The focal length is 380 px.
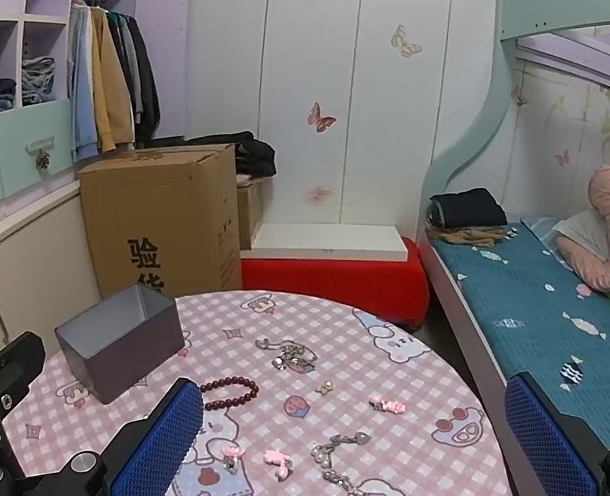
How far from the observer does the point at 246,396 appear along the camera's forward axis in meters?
0.38

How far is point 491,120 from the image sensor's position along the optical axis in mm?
1497

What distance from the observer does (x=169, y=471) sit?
0.08 m

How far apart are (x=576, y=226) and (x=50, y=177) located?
1.98 m

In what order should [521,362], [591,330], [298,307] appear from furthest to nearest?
[591,330], [521,362], [298,307]

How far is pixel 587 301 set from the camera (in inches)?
41.21

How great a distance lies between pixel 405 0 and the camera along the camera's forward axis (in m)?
1.34

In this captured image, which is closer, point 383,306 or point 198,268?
point 198,268

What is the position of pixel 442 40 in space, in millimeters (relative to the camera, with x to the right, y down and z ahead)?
(570, -929, 1400)

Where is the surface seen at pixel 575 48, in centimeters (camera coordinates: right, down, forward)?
(123.6, -100.0, 126.5)

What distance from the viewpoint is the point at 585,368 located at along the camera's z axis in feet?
2.46

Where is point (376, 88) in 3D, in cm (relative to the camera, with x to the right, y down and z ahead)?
(29.4, -69.8, 152.0)

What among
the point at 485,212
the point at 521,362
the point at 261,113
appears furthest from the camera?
the point at 261,113

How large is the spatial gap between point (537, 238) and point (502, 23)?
1.03 metres

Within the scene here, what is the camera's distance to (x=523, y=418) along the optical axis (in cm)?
8.6

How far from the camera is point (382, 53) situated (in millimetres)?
1454

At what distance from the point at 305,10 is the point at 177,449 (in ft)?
5.56

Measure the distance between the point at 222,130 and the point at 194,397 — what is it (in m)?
1.66

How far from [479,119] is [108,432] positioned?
172.3 cm

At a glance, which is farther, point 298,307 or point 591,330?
point 591,330

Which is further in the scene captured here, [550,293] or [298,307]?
[550,293]

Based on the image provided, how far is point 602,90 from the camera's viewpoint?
1354 millimetres

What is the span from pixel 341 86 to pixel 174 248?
98.9cm
